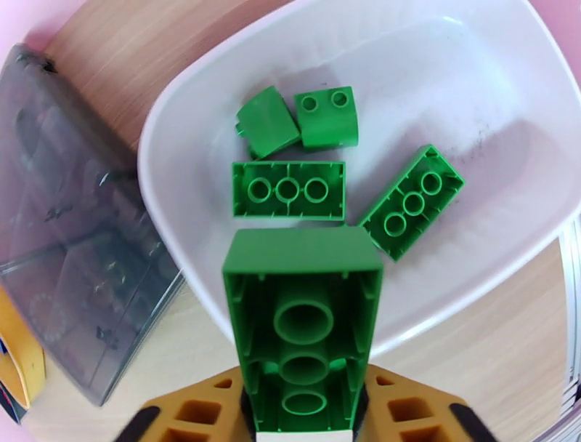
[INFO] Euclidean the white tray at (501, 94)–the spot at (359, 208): 5.4 inches
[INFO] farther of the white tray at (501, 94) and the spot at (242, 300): the white tray at (501, 94)
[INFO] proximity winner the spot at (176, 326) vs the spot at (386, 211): the spot at (386, 211)
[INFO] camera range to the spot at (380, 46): 6.5 inches
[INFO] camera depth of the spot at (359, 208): 7.4 inches
